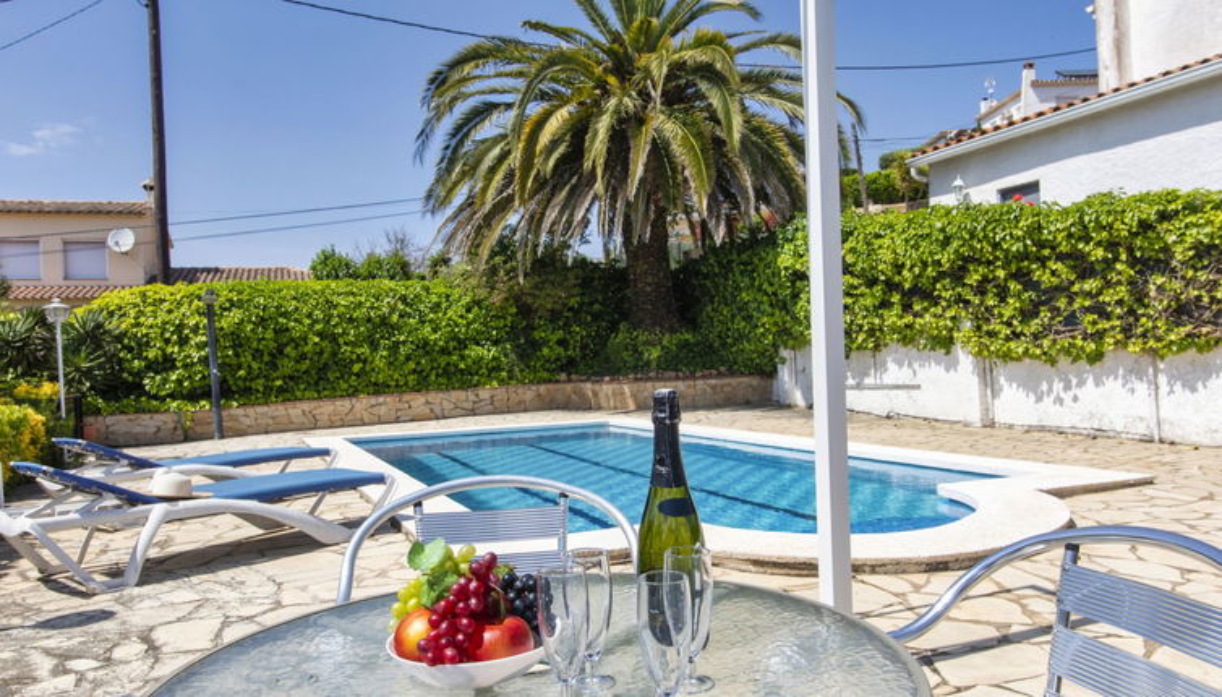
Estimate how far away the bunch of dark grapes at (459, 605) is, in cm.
116.9
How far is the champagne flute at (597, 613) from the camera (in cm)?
111.2
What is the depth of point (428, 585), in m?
1.255
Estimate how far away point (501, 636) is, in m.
1.188
